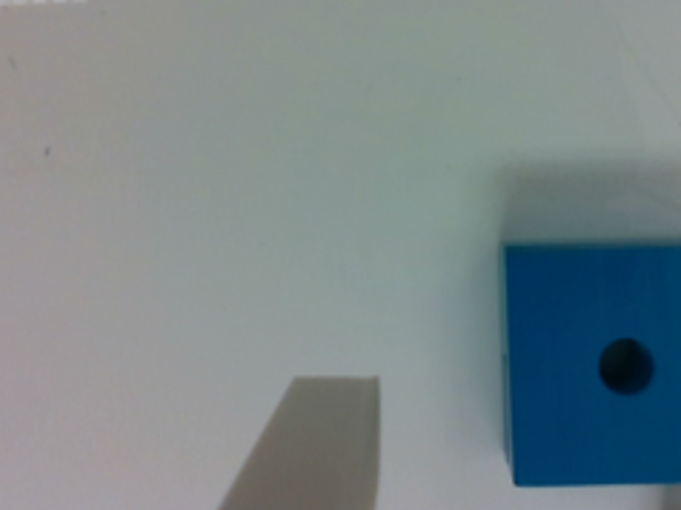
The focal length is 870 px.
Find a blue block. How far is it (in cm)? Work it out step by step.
Position in the image: (625, 368)
Edges: (622, 246), (626, 483)
Apparent span = √((626 - 622)² + (483 - 246)²) = 237 px
Actual span ≈ 7.0 cm
Depth = focal length × actual span / apparent span = 870 × 7.0 / 237 = 25.7 cm
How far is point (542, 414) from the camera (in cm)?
25.9
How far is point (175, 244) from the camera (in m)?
0.284
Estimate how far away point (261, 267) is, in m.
0.284
